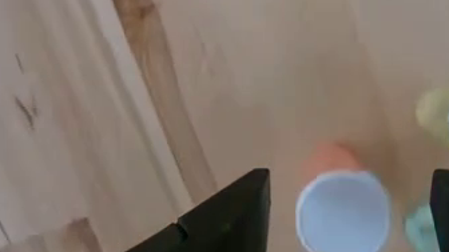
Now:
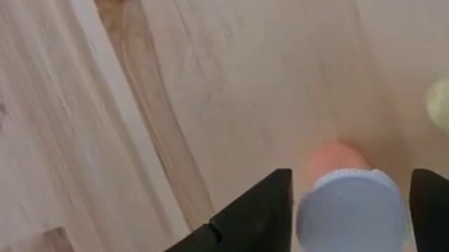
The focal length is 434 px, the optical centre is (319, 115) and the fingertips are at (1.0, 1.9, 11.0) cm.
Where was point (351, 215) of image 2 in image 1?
[343, 210]
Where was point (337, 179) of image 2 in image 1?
[328, 179]
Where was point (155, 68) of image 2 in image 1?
[172, 77]
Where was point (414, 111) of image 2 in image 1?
[405, 118]
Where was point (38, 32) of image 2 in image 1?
[67, 43]
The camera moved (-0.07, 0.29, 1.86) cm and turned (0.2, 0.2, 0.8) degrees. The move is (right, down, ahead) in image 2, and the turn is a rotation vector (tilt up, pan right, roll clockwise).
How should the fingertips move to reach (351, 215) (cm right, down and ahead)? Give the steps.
In image 1: (343, 210)
Lens distortion: small
Corrected for the turn = (343, 210) rotated by (-0.2, -0.2, -0.8) degrees = (343, 211)
Parallax in x = 343 − 351 = -8 px, too small to triangulate
Depth ≈ 10.1 cm
Right of the camera = (x − centre x) × depth ÷ focal length = (351 − 319) × 10.1 ÷ 434 = 0.7 cm
Down from the camera = (y − centre y) × depth ÷ focal length = (215 − 115) × 10.1 ÷ 434 = 2.3 cm
From the fingertips = (right, down, depth) − fingertips = (0.7, 2.3, 10.1) − (1.0, 1.9, 11.0) = (-0.3, 0.4, -0.9) cm
Would closing now pinch that exact spot? yes
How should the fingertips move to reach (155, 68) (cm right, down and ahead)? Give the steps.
In image 1: (172, 77)
Lens distortion: small
Corrected for the turn = (172, 77) rotated by (-0.2, -0.2, -0.8) degrees = (170, 81)
Parallax in x = 170 − 155 = 15 px
Pixels from centre = 170 − 319 = -149 px
Depth = (focal length × move right − pixels from centre × move ahead) ÷ parallax = (434 × (-0.07) − (-149) × 1.86) ÷ 15 = (-30.38 − (-277.14)) ÷ 15 = 246.76 ÷ 15 = 16.5 cm
Right of the camera = (x − centre x) × depth ÷ focal length = (155 − 319) × 16.5 ÷ 434 = -6.2 cm
Down from the camera = (y − centre y) × depth ÷ focal length = (68 − 115) × 16.5 ÷ 434 = -1.8 cm
From the fingertips = (right, down, depth) − fingertips = (-6.2, -1.8, 16.5) − (1.0, 1.9, 11.0) = (-7.2, -3.7, 5.5) cm
Would closing now pinch that exact spot? no
